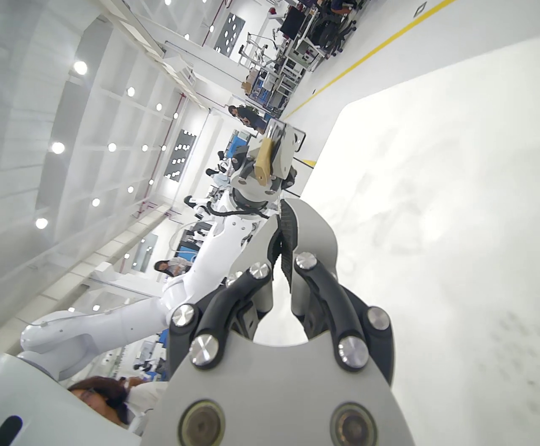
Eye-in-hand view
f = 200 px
Looking through the camera, the padlock at (264, 163) is about 20 centimeters away.
The z-distance from the camera to the spot at pixel (386, 222) is 30 centimeters.
The z-distance from the camera to the spot at pixel (469, 178) is 21 centimeters.
The real-world distance between the padlock at (264, 163) and the spot at pixel (255, 40) is approximately 686 centimeters.
